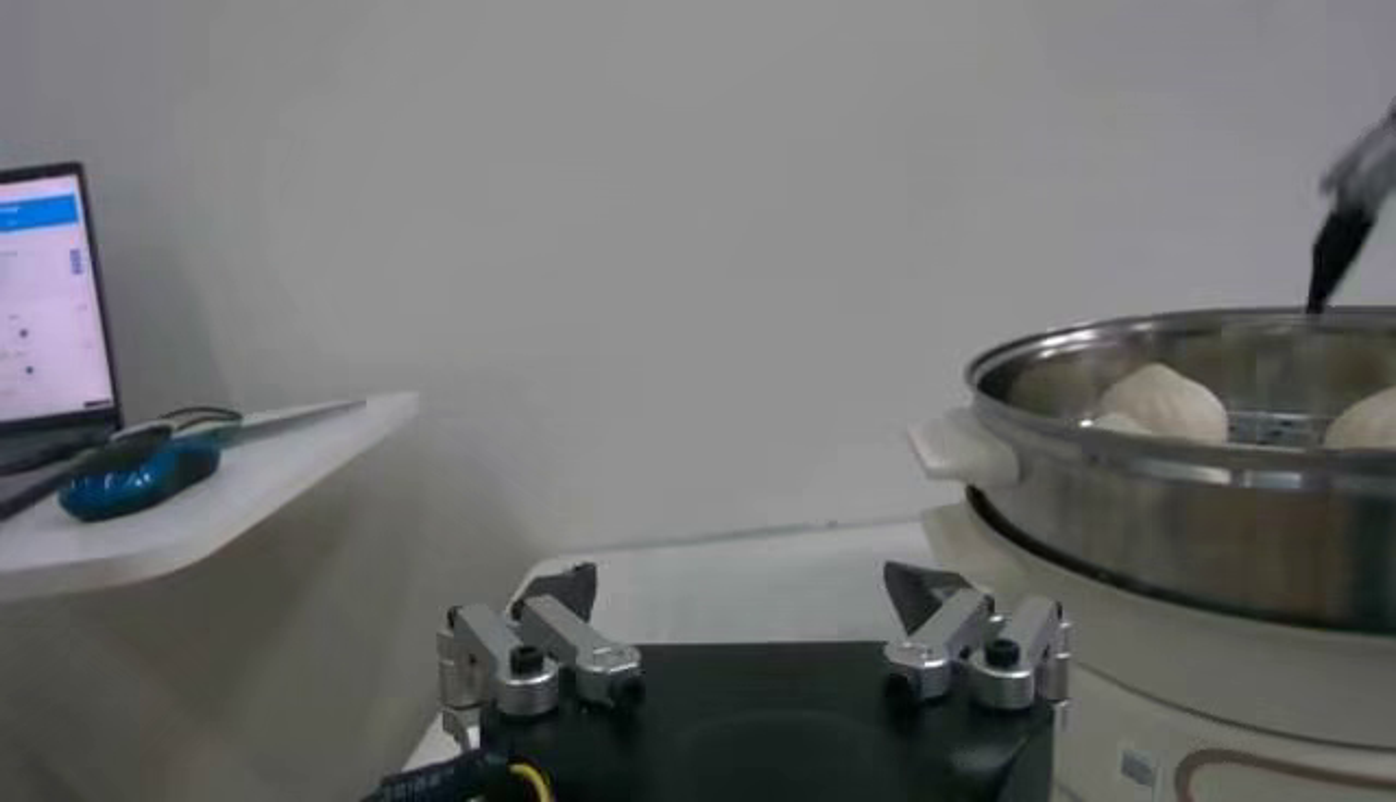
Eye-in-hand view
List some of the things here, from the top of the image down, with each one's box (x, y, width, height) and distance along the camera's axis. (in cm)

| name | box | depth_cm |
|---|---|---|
| laptop | [0, 163, 122, 356] | 65.6 |
| metal steamer pot | [912, 307, 484, 327] | 26.9 |
| white steamed bun | [1099, 362, 129, 80] | 44.5 |
| blue computer mouse | [59, 432, 166, 89] | 41.9 |
| white electric cooker | [923, 503, 473, 299] | 32.0 |

